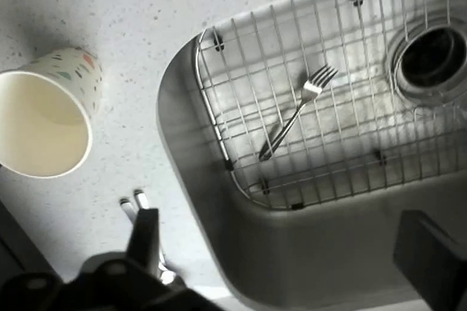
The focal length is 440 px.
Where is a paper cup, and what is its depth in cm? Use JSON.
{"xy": [37, 102], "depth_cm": 39.7}
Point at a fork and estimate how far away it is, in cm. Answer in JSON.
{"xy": [318, 81], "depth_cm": 62.1}
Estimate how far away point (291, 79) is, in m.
0.64
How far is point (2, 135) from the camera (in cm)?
35.0
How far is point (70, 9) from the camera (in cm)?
38.7
